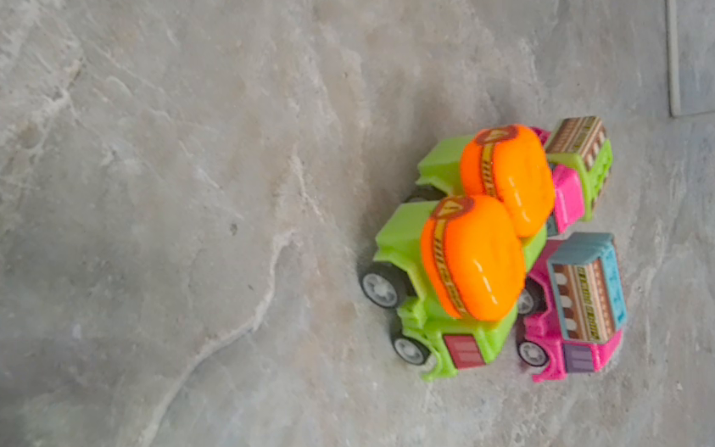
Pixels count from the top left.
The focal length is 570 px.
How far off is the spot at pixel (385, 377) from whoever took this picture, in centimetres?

18.2 cm

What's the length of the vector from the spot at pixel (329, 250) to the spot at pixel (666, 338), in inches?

11.1 in

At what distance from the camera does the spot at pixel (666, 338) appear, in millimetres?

376 mm

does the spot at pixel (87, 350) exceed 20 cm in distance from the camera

nope

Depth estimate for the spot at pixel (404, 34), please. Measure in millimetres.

196 mm

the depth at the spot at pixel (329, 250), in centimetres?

16.5 cm

